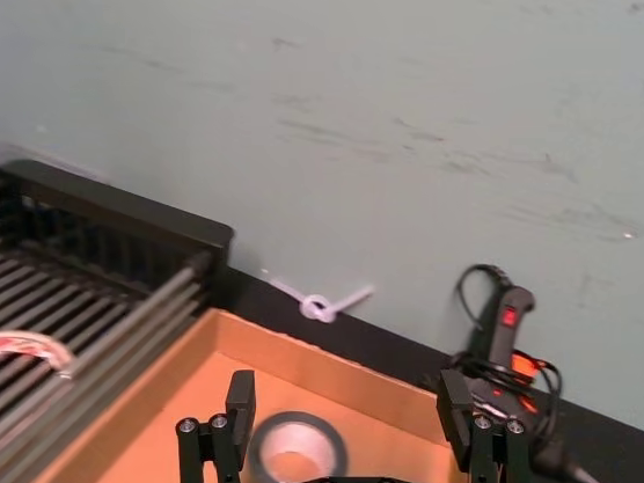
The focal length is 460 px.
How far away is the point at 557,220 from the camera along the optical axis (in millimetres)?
311

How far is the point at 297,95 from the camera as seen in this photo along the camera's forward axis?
0.359m

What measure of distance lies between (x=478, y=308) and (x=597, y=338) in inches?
3.42

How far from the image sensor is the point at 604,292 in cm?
31.7

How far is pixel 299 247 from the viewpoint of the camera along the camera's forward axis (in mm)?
418

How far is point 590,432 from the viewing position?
0.340 metres

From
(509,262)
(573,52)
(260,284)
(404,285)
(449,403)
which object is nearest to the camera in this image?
(449,403)

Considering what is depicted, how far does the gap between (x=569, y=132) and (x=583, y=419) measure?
0.225 metres

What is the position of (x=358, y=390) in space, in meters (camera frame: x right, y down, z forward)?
(0.026, 0.105, 0.318)

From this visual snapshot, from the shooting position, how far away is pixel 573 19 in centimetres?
26.2

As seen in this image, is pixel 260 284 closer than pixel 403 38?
No

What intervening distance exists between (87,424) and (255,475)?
3.74 inches

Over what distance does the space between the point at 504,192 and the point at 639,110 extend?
0.091m

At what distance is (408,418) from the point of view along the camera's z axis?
311 millimetres

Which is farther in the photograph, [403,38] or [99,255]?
[99,255]

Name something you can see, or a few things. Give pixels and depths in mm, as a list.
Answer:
- roll [292, 451]: 287 mm

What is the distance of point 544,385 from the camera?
0.364 metres

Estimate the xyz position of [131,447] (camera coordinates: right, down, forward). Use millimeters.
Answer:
(-115, 124, 274)
